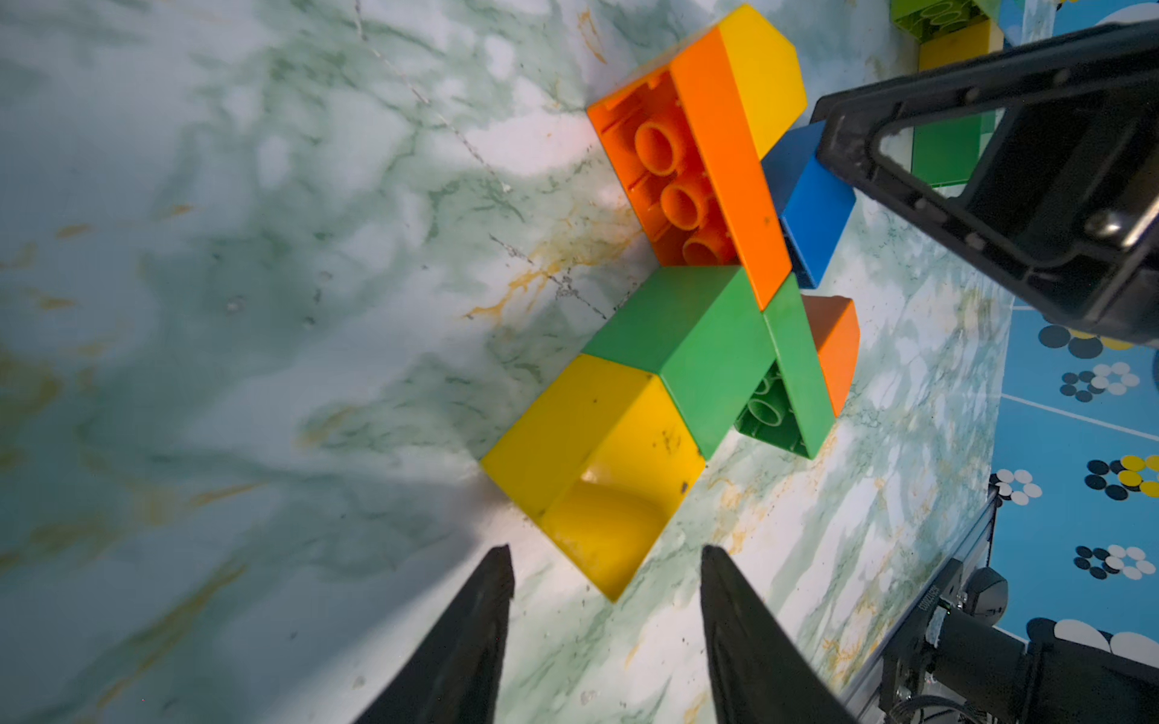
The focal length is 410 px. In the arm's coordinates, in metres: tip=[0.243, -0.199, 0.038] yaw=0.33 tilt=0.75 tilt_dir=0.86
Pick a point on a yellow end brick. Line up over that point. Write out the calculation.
Yellow end brick: pixel (596, 451)
Where the gripper would land: (597, 569)
Error right in the image: about -0.003 m
Error up in the image: about 0.028 m
Image right, in the arm's axes = (cos(yaw), sin(yaw)) = (cos(0.33), sin(0.33)) = (0.946, 0.324)
Image up, in the arm's axes = (-sin(yaw), cos(yaw)) = (-0.324, 0.946)
Move = error right * image right + error up * image up = -0.003 * (0.946, 0.324) + 0.028 * (-0.324, 0.946) = (-0.012, 0.026) m
New position = tip + move = (0.243, -0.199) + (-0.012, 0.026) = (0.231, -0.173) m
Distance to move = sqrt((-0.012)^2 + 0.026^2) = 0.029 m
Lined up before moving (within 0.02 m)? 0.029 >= 0.02, so no
